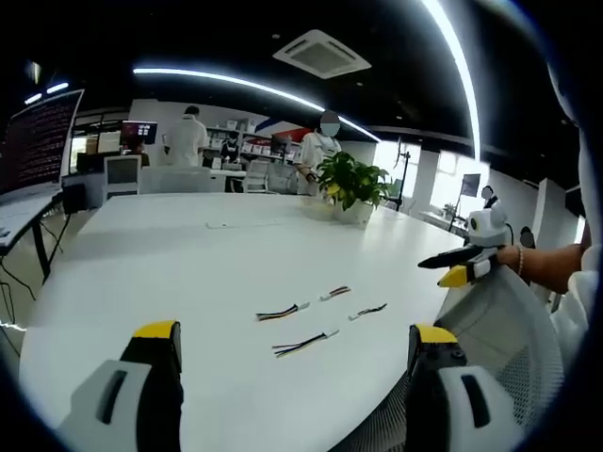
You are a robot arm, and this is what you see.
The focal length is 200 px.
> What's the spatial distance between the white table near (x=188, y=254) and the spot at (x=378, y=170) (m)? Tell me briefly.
Around 0.79 m, point to point.
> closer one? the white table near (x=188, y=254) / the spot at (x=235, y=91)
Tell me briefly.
That would be the white table near (x=188, y=254).
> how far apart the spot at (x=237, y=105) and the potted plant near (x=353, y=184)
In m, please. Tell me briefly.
Best guess: 5.61 m.
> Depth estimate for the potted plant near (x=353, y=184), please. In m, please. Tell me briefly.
0.84 m from the camera.
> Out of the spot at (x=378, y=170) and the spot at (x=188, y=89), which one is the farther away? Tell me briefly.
Looks like the spot at (x=188, y=89).
